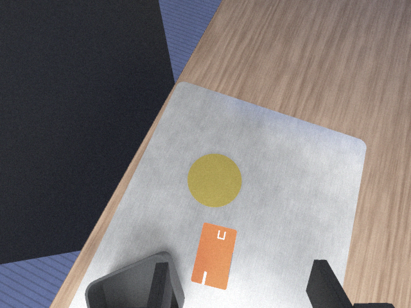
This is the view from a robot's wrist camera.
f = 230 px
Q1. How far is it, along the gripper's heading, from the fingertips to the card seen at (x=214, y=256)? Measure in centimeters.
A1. 17.8 centimeters

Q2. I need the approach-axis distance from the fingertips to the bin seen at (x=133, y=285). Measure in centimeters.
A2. 15.0 centimeters

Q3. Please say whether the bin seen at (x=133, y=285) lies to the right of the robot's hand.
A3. no

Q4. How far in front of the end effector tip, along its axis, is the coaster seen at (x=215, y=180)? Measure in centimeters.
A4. 25.5 centimeters

